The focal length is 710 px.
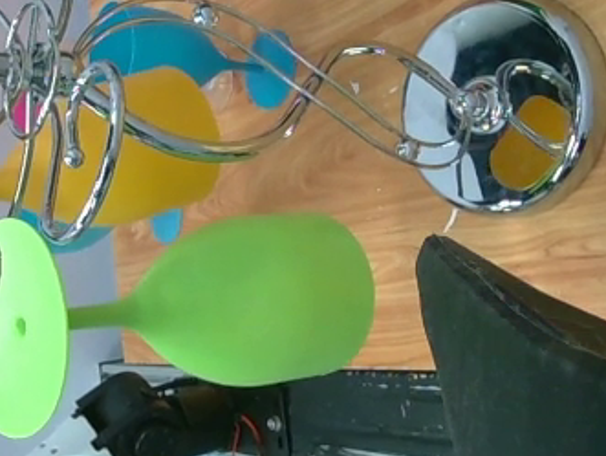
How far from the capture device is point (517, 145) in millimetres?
453

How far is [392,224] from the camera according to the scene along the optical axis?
56.3 cm

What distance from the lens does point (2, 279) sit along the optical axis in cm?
25.1

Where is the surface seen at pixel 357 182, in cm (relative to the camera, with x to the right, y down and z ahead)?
(4.4, -3.8, 59.0)

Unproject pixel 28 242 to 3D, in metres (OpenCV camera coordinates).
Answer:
(-0.093, 0.005, 0.237)

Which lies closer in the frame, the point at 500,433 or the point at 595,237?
the point at 500,433

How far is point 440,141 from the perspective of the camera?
1.627ft

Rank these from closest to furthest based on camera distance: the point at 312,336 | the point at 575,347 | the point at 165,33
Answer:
the point at 575,347
the point at 312,336
the point at 165,33

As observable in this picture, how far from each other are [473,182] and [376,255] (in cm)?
12.5

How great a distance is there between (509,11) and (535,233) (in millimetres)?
142

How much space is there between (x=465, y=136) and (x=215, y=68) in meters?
0.23

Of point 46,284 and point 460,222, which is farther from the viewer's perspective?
point 460,222

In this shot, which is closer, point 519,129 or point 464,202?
point 519,129

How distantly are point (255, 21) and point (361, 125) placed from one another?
0.573 feet

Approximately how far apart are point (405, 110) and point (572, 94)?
127 mm

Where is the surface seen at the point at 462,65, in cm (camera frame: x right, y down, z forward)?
(10.6, -10.9, 47.8)

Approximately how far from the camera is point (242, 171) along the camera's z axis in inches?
27.96

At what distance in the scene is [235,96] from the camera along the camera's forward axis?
27.96 inches

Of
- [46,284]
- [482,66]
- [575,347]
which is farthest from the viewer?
[482,66]

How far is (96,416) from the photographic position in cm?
64.3

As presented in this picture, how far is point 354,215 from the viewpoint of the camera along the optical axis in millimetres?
594

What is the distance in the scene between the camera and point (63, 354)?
221 millimetres

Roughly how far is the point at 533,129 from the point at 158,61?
0.29 m
